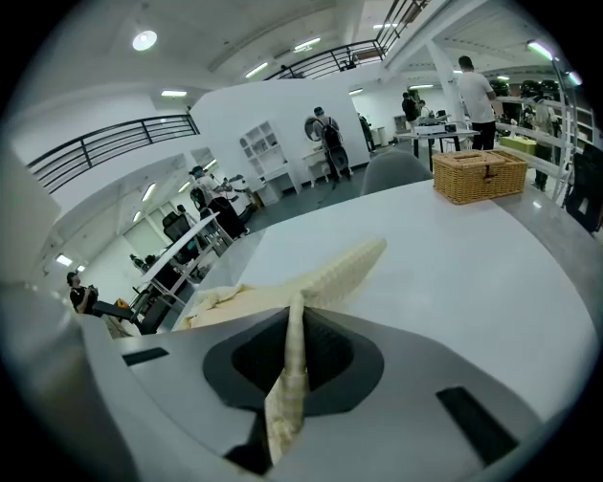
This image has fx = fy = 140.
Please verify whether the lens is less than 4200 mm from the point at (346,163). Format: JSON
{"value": true}

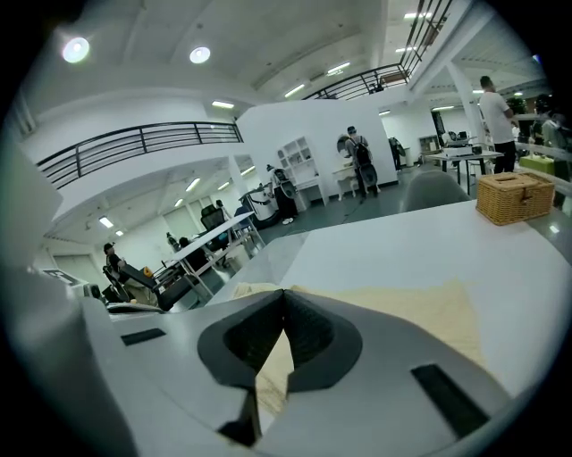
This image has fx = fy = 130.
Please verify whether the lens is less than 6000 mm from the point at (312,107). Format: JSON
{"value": true}

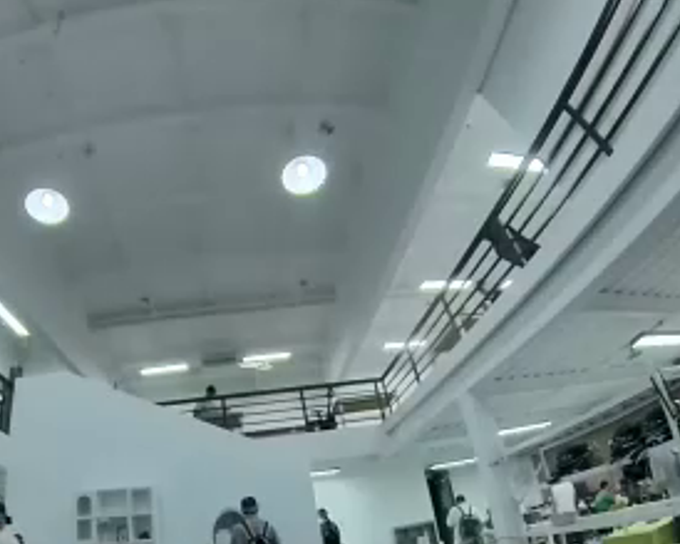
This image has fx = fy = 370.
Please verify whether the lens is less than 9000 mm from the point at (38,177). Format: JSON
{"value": true}

